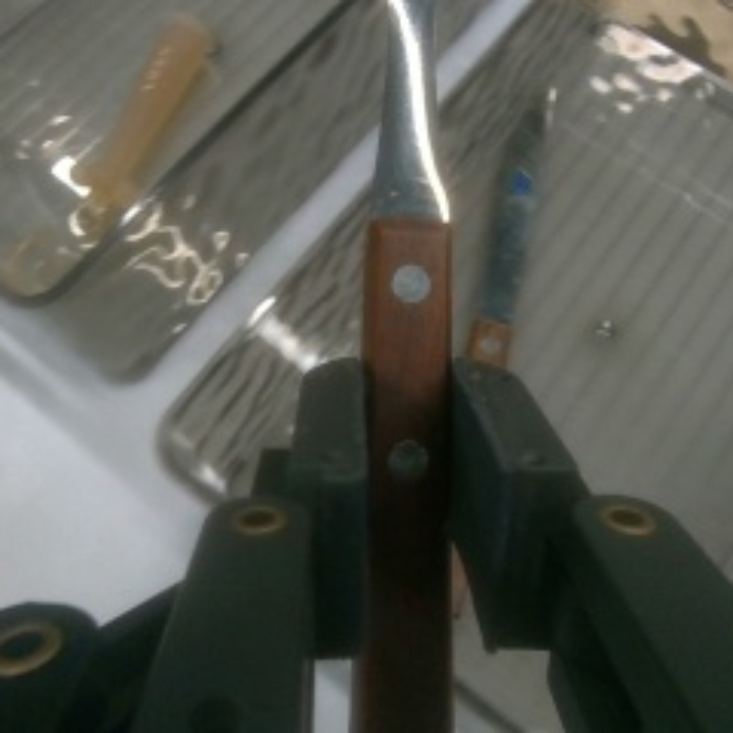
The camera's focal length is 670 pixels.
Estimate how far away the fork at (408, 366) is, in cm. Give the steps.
Real size ≈ 1.1 cm
Edge pixels: (364, 366), (447, 366)
Apparent size = 447 - 364 = 83 px
Depth = focal length · real size / apparent size = 670 · 1.1 / 83 = 8.9 cm
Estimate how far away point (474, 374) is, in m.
0.091
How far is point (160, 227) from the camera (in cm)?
18.0
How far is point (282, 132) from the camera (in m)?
0.203
